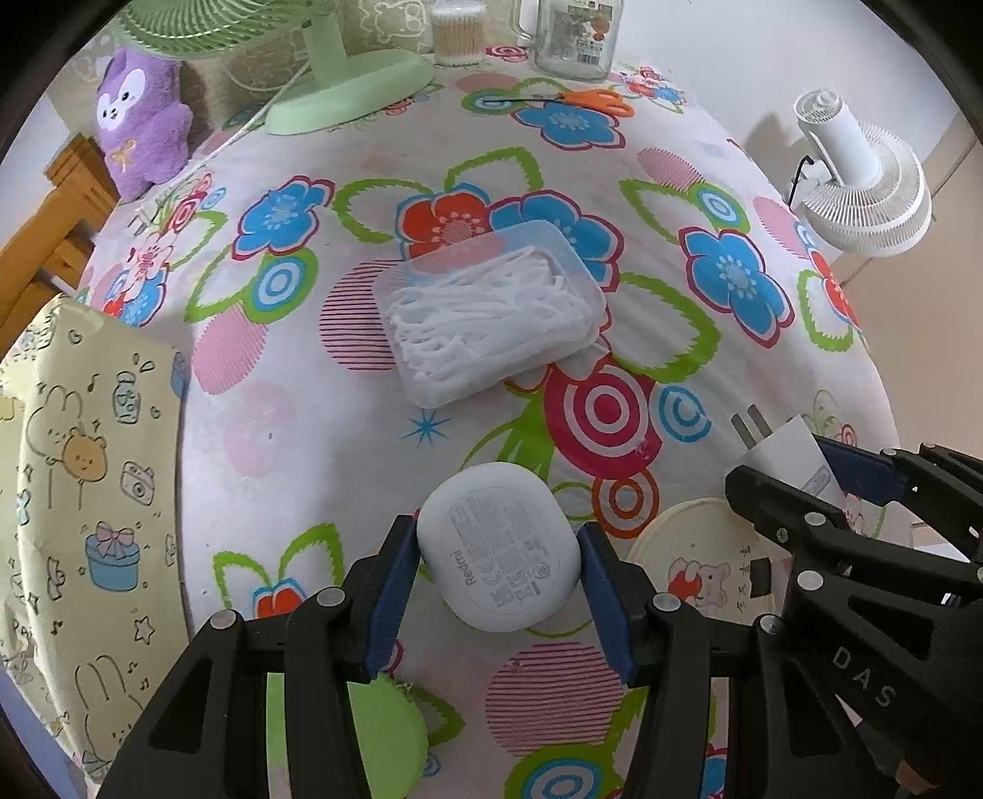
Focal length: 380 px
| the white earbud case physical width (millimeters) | 44 |
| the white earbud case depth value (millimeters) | 103 |
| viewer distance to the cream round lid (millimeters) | 132 |
